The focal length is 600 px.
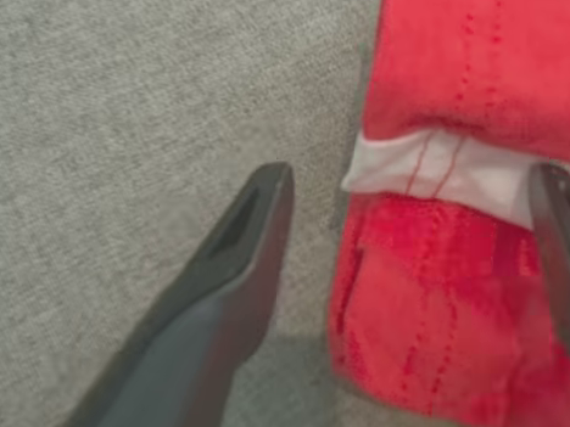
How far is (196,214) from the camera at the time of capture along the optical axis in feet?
0.427

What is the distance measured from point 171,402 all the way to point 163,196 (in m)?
0.065

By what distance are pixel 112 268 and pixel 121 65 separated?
0.150 feet

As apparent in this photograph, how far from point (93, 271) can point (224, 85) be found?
0.158 feet

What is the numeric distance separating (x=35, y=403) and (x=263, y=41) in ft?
0.287

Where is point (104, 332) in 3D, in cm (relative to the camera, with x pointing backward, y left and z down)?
(-12.3, 3.3, 2.2)

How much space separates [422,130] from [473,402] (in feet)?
0.170

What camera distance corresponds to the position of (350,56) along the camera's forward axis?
0.469 ft

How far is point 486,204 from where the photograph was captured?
0.103 metres

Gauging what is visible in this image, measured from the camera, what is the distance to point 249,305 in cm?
8.6

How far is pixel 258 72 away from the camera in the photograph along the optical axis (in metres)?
0.140

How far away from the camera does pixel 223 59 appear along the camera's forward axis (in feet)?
0.462

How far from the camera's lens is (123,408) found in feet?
0.230

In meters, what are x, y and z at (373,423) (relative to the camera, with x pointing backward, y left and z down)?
(-0.121, -0.018, 0.041)

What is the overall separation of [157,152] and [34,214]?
0.026 metres

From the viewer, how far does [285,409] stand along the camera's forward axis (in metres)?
0.121

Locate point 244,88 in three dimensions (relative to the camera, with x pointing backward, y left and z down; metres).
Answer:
(-0.139, 0.009, -0.029)

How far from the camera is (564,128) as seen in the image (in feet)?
0.290
